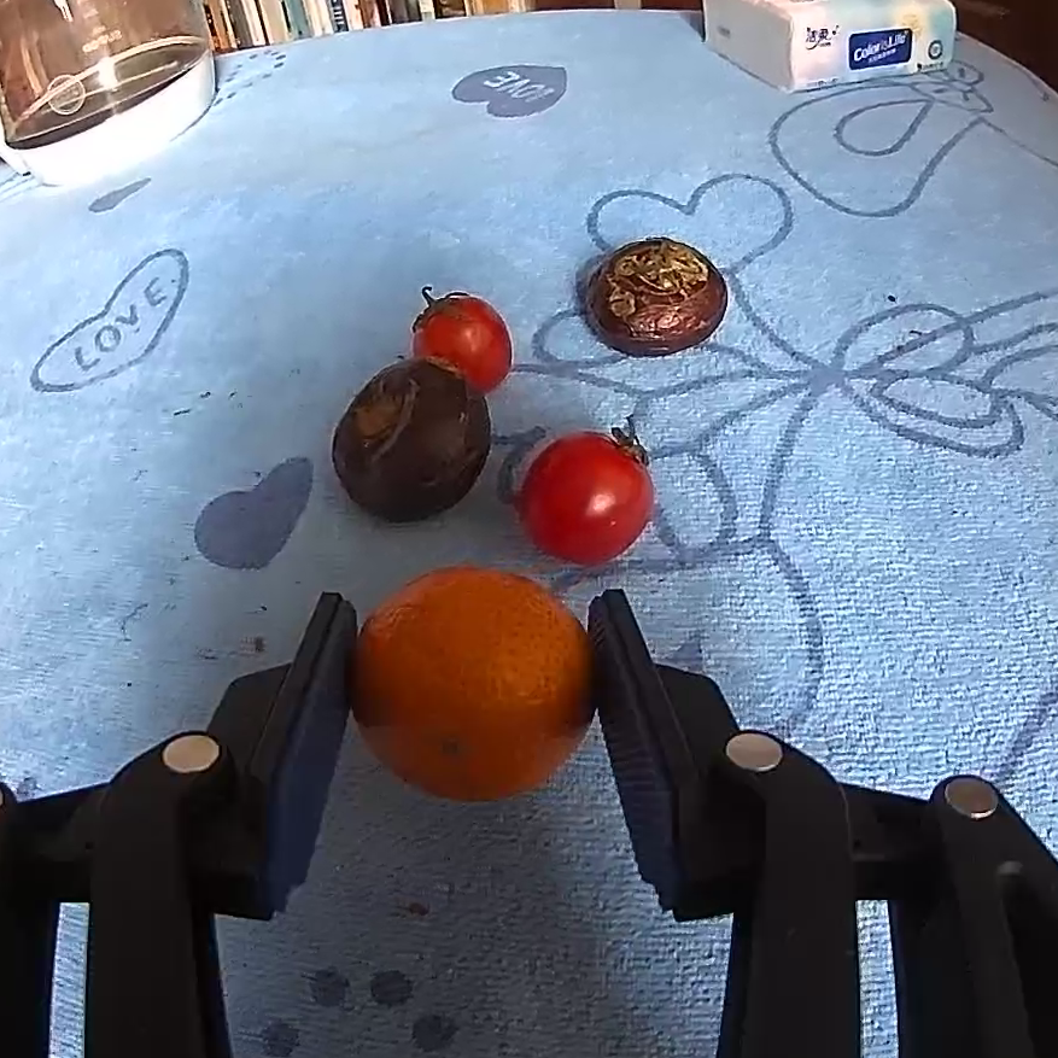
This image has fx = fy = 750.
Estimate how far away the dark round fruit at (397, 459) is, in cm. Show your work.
Real span ≈ 4.0 cm
Edge pixels: (358, 508), (466, 378)
Span in the image = √((466 - 358)² + (508 - 378)²) = 169 px
Distance = focal length · real span / span in the image = 750 · 4.0 / 169 = 17.8 cm
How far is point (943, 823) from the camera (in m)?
0.060
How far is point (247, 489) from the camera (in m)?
0.197
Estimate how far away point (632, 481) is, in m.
0.154
